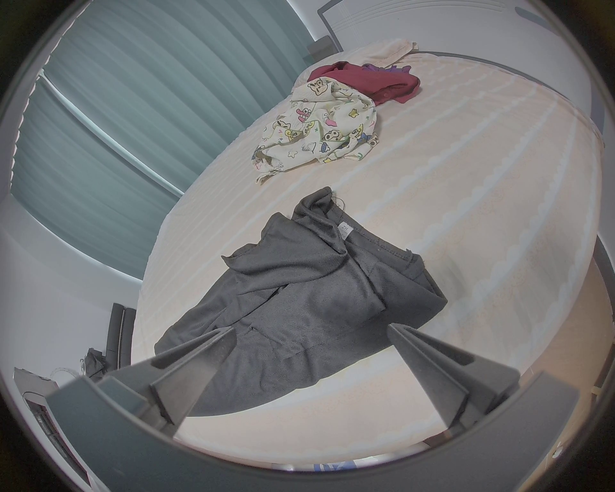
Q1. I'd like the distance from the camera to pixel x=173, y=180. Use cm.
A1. Its depth is about 121.0 centimetres.

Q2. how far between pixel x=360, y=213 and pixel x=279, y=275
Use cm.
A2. Straight line: 13.3 centimetres.

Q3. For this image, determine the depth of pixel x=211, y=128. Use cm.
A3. 107.4 centimetres from the camera.

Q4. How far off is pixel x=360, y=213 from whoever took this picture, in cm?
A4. Somewhere near 21.4 centimetres.

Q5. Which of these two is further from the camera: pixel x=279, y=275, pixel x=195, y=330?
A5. Pixel x=195, y=330 is the more distant one.

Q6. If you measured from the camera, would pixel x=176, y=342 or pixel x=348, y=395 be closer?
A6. Pixel x=348, y=395 is the nearer one.

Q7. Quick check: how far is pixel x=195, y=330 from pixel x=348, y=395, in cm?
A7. Approximately 29.3 centimetres.

